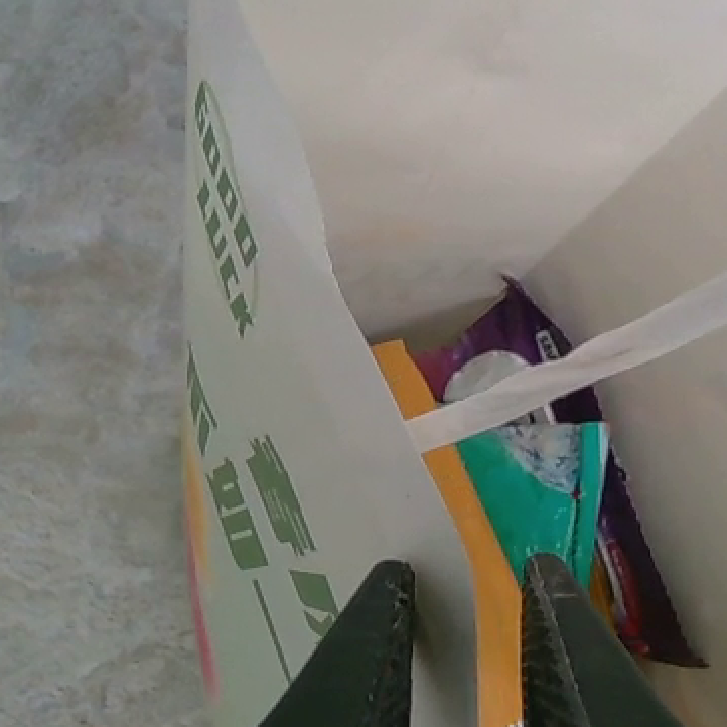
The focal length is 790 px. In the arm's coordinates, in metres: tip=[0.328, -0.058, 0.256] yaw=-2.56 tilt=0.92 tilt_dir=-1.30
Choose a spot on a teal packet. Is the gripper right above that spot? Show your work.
Teal packet: pixel (534, 472)
Going straight down, the gripper lands at: (469, 597)
Gap right in the picture ≈ 0.069 m
Gap up in the picture ≈ 0.043 m
Picture right, in the arm's axes = (cos(yaw), sin(yaw)) = (cos(-2.56), sin(-2.56)) = (-0.836, -0.549)
Picture up, in the arm's axes = (-sin(yaw), cos(yaw)) = (0.549, -0.836)
Move = gap right * picture right + gap up * picture up = 0.069 * (-0.836, -0.549) + 0.043 * (0.549, -0.836) = (-0.034, -0.074) m
New position = tip + move = (0.328, -0.058) + (-0.034, -0.074) = (0.294, -0.132) m
Length of the move = sqrt((-0.034)^2 + (-0.074)^2) = 0.081 m
Lined up (within 0.02 m)? 0.081 >= 0.02, so no
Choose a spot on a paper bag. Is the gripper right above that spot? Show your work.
Paper bag: pixel (442, 101)
Going straight down, the gripper lands at: (469, 597)
Gap right in the picture ≈ 0.009 m (measured in the arm's xy plane; from this camera angle, the point appears left of the landing spot)
Gap up in the picture ≈ 0.101 m
Picture right, in the arm's axes = (cos(yaw), sin(yaw)) = (cos(-2.56), sin(-2.56)) = (-0.836, -0.549)
Picture up, in the arm's axes = (-sin(yaw), cos(yaw)) = (0.549, -0.836)
Move = gap right * picture right + gap up * picture up = 0.009 * (-0.836, -0.549) + 0.101 * (0.549, -0.836) = (0.048, -0.089) m
New position = tip + move = (0.328, -0.058) + (0.048, -0.089) = (0.376, -0.147) m
Length of the move = sqrt(0.048^2 + (-0.089)^2) = 0.101 m
Lined up (within 0.02 m)? 0.101 >= 0.02, so no
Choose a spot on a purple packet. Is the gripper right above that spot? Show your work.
Purple packet: pixel (512, 337)
Going straight down, the gripper lands at: (469, 597)
Gap right in the picture ≈ 0.073 m
Gap up in the picture ≈ 0.094 m
Picture right, in the arm's axes = (cos(yaw), sin(yaw)) = (cos(-2.56), sin(-2.56)) = (-0.836, -0.549)
Picture up, in the arm's axes = (-sin(yaw), cos(yaw)) = (0.549, -0.836)
Move = gap right * picture right + gap up * picture up = 0.073 * (-0.836, -0.549) + 0.094 * (0.549, -0.836) = (-0.009, -0.119) m
New position = tip + move = (0.328, -0.058) + (-0.009, -0.119) = (0.319, -0.177) m
Length of the move = sqrt((-0.009)^2 + (-0.119)^2) = 0.119 m
Lined up (within 0.02 m)? 0.119 >= 0.02, so no
